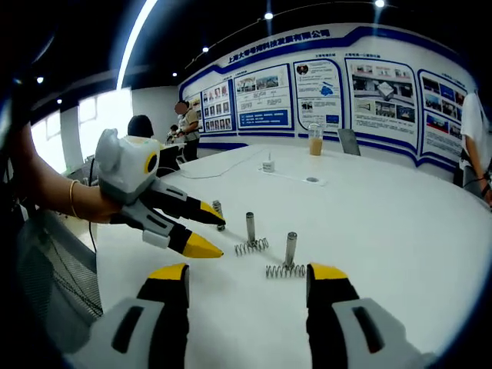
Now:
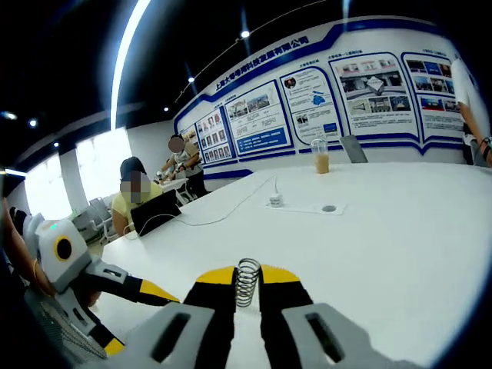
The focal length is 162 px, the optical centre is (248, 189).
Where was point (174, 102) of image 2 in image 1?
[183, 69]
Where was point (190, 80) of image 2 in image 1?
[204, 49]
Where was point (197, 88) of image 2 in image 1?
[209, 58]
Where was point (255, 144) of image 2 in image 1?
[257, 121]
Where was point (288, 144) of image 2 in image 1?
[289, 126]
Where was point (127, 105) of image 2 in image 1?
[136, 67]
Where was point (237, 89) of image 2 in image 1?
[249, 66]
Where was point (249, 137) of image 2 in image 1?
[252, 113]
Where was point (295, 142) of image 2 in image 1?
[296, 126]
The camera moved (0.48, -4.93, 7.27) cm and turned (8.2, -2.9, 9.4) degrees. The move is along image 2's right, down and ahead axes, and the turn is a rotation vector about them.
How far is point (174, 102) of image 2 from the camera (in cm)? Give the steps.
In image 1: (183, 69)
Lens distortion: too large to triangulate
Estimated depth ≈ 371.7 cm
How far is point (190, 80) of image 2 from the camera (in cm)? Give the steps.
In image 1: (204, 49)
Lens distortion: too large to triangulate
Estimated depth ≈ 252.5 cm
